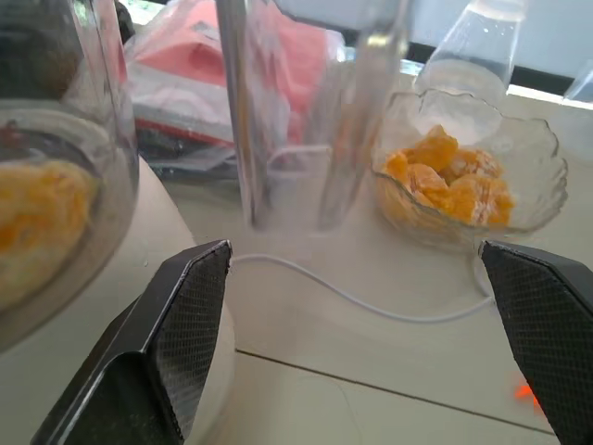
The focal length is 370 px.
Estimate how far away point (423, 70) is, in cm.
37.1
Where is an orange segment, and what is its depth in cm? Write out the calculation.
Position in the image: (433, 152)
Opposite edges: (422, 139), (445, 167)
Size in the image = sqrt((445 - 422)**2 + (167 - 139)**2) = 36 px
True size ~ 3.4 cm
Depth = focal length * true size / size in the image = 370 * 3.4 / 36 = 34.9 cm
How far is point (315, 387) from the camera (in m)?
0.230
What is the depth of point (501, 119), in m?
0.373
